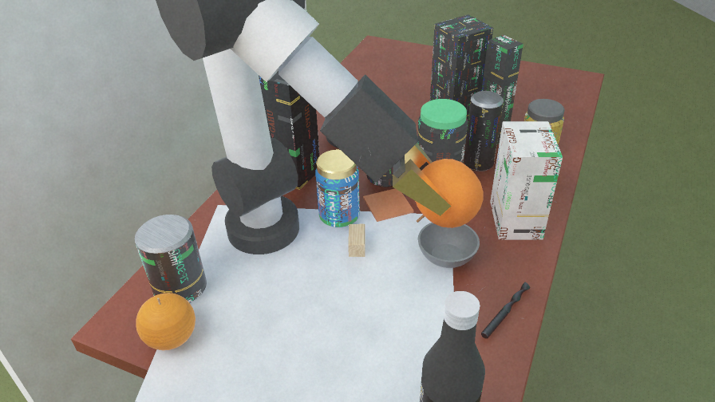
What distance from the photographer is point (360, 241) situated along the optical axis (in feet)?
2.893

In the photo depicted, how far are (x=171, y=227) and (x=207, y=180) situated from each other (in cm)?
52.9

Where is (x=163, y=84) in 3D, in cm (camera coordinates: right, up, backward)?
(-35.5, 21.2, -109.9)

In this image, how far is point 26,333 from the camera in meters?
0.944

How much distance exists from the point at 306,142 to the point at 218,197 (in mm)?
177

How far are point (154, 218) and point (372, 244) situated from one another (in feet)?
1.040

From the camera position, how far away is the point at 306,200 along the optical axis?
1.001 m

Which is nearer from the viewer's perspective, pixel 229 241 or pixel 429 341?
pixel 429 341

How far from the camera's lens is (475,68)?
1043 millimetres

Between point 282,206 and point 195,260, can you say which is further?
point 282,206

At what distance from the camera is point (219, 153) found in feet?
4.340

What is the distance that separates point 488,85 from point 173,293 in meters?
0.630

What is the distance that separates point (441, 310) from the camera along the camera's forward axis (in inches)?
32.00

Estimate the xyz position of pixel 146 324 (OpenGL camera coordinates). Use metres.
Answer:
(-0.257, -0.150, -0.734)

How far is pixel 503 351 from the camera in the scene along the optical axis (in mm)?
760

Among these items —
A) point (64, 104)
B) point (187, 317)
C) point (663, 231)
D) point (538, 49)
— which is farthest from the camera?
point (538, 49)

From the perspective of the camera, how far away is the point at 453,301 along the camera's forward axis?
0.524 m
